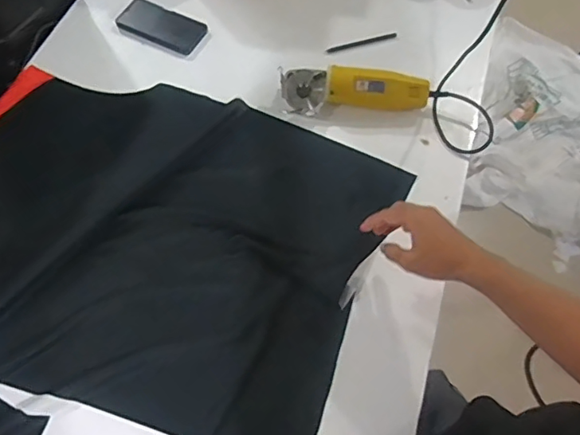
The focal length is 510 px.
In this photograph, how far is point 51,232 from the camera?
30.67 inches

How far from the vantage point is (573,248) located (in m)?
1.608

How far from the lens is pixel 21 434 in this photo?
692 mm

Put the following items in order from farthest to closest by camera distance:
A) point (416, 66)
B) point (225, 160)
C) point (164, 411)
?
point (416, 66) → point (225, 160) → point (164, 411)

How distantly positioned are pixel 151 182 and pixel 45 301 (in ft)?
0.787

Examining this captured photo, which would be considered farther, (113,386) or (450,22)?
(450,22)

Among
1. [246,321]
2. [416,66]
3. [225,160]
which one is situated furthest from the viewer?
[416,66]

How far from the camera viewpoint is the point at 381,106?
85.0 centimetres

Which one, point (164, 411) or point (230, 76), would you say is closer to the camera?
point (164, 411)

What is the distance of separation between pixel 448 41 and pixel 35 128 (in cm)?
75.9

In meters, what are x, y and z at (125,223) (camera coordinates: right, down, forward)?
(-0.259, 0.009, 0.794)

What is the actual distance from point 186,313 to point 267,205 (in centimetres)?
20.2

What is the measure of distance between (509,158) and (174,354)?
1396 millimetres

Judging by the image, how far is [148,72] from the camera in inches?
35.89

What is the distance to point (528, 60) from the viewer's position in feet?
6.192

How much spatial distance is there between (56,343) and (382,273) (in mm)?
463

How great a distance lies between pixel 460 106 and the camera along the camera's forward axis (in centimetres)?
85.7

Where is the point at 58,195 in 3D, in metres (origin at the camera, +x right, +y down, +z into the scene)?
(-0.371, -0.035, 0.804)

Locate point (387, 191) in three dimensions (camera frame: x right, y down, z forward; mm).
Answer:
(148, -41, 798)

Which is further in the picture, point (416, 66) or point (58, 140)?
point (416, 66)

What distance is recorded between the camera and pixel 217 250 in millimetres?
772

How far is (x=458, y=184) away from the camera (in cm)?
82.0

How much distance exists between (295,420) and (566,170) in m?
1.459
